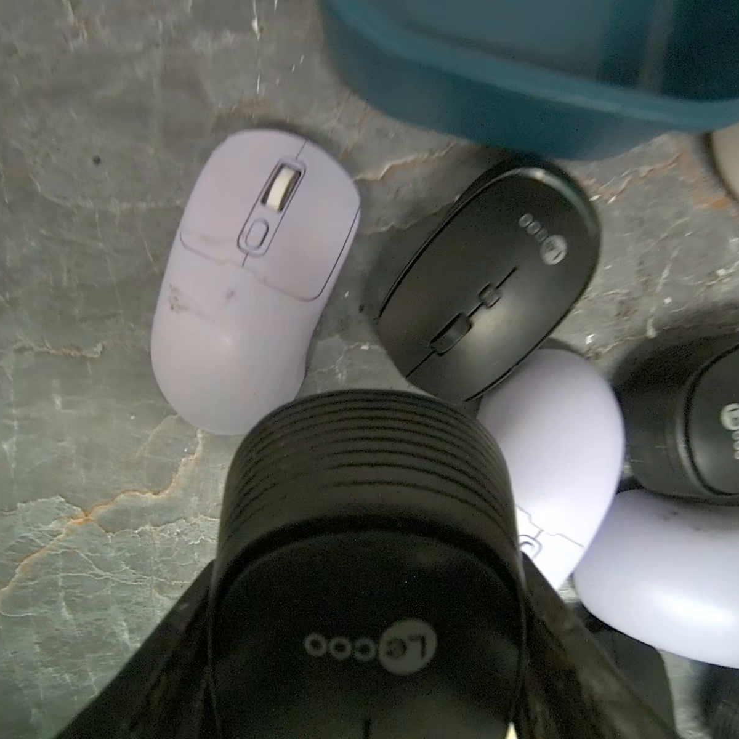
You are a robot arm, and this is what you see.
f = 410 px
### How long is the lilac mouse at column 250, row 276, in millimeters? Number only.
109

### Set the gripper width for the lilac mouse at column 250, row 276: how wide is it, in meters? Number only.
0.054

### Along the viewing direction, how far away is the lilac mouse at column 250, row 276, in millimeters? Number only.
136

